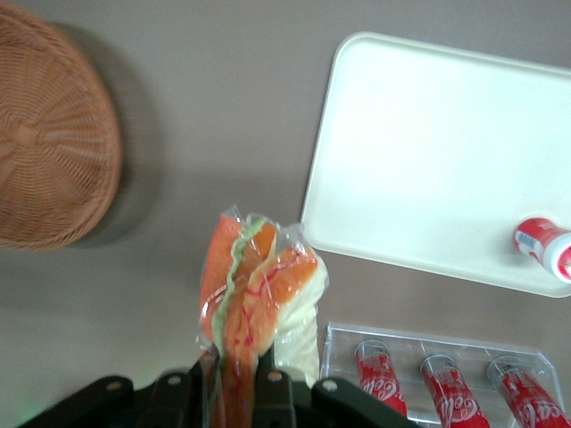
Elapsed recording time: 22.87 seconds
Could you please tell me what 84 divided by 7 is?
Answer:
12
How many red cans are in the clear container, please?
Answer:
Three cans
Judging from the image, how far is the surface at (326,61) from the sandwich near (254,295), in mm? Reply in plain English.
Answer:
approx 341 mm
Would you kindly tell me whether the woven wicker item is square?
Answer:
No, the woven wicker item is round.
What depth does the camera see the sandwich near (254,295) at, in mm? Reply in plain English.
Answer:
147 mm, roughly.
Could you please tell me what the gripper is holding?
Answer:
A sandwich in clear wrapping
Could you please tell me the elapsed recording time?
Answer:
The elapsed recording time is 22.87 seconds.
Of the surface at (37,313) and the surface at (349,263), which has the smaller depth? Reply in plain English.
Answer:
Closer: the surface at (349,263)
